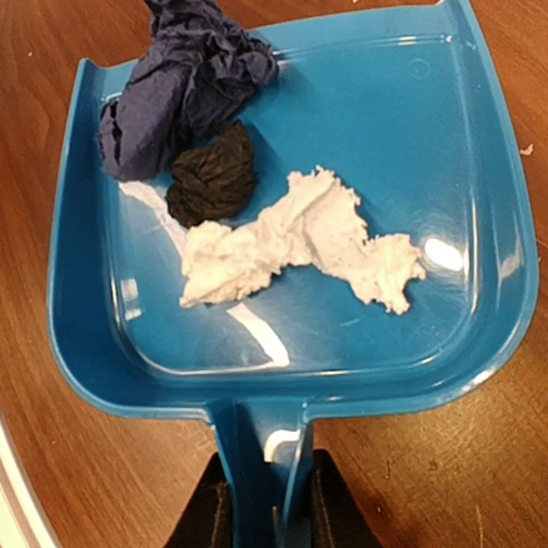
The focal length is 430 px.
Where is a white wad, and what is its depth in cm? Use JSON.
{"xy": [294, 242], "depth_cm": 9.7}
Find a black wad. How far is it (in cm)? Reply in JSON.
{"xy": [213, 173], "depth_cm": 10.3}
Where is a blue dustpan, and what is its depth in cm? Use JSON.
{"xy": [458, 198], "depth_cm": 9.5}
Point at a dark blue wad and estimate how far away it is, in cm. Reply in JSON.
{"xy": [184, 79], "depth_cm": 10.1}
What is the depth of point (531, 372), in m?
0.132
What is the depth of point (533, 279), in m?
0.068
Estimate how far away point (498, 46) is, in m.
0.182
